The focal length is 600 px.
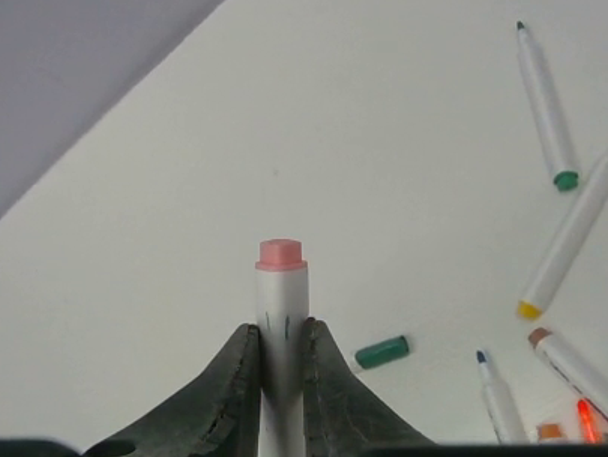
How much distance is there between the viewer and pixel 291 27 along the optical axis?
0.476 m

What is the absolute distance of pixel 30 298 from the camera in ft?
1.890

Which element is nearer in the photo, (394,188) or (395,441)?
(395,441)

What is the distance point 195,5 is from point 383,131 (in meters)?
0.243

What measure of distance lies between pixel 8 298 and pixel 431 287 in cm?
45.5

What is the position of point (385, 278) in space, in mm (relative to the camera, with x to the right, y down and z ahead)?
(50, 31, 364)

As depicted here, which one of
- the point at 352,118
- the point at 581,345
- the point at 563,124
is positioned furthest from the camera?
the point at 352,118

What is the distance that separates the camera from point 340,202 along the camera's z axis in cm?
40.0

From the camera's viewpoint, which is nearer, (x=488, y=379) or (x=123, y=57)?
(x=488, y=379)

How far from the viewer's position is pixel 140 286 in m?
0.491

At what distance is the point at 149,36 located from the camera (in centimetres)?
54.5

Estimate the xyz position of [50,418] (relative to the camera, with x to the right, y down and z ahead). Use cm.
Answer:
(-22.2, 16.6, 50.8)

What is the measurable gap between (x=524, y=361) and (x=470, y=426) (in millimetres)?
45

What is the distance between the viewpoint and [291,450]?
144 millimetres

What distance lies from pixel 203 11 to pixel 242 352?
0.486 meters

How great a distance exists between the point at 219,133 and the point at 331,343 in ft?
1.259

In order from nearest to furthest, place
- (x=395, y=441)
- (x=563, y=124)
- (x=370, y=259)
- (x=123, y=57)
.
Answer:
(x=395, y=441) < (x=563, y=124) < (x=370, y=259) < (x=123, y=57)

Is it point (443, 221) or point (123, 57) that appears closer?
point (443, 221)

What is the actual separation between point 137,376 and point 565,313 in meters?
0.319

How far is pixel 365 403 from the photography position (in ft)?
0.299

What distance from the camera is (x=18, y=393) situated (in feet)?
1.784

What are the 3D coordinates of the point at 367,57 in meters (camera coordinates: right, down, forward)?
(0.044, -0.119, 0.424)

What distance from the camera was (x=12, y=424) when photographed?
536mm
